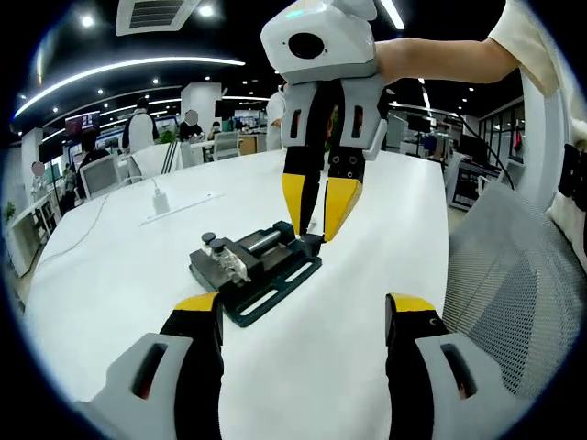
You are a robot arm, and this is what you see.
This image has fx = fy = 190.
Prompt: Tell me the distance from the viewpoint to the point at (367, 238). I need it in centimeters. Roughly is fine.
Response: The depth is 33 centimeters.

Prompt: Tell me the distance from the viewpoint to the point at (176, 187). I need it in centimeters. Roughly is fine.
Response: The depth is 62 centimeters.

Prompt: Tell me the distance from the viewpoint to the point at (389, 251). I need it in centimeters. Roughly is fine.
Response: The depth is 29 centimeters.

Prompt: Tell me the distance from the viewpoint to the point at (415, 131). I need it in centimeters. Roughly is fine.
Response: The depth is 427 centimeters.

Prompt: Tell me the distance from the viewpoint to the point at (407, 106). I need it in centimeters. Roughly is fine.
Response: The depth is 466 centimeters.

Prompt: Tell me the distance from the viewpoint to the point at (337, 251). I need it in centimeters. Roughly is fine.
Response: The depth is 30 centimeters.

